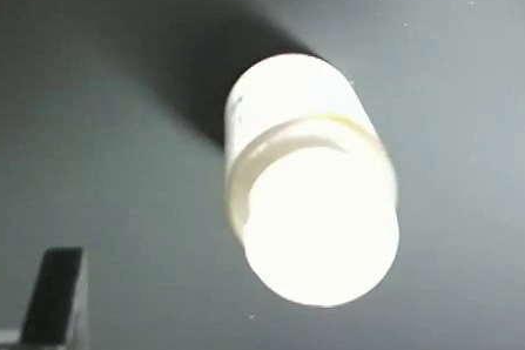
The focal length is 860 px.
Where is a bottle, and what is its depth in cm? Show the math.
Position in the image: (311, 181)
Opposite edges: (225, 184), (394, 175)
Apparent span = √((394 − 225)² + (184 − 175)²) = 169 px
Physical span ≈ 5.0 cm
Distance from the camera = focal length × physical span ÷ apparent span = 860 × 5.0 ÷ 169 = 25.4 cm
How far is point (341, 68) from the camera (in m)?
0.329
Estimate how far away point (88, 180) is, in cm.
35.0
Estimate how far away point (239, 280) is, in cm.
36.4
